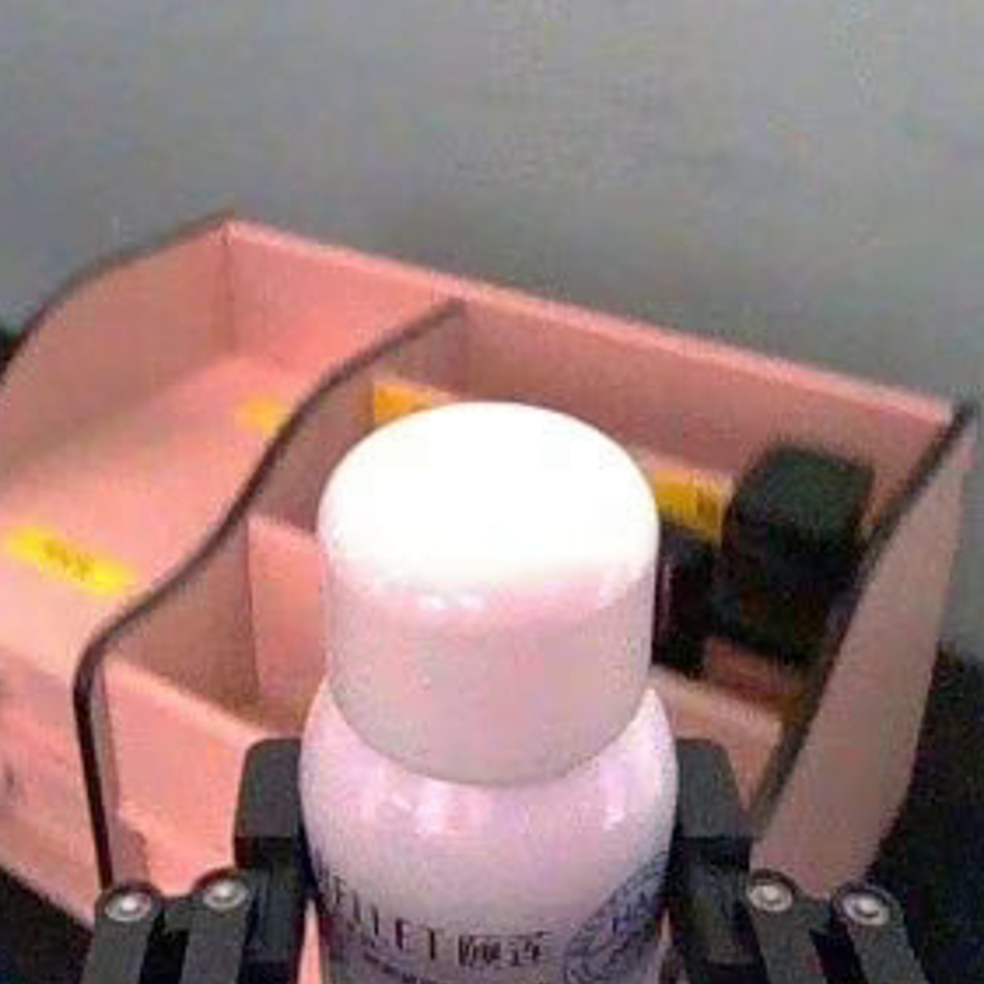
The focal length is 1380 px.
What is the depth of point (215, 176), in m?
0.64
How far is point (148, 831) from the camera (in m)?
0.36
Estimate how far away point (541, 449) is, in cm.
13.4
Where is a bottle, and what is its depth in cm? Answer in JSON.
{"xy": [488, 779], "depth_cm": 12.9}
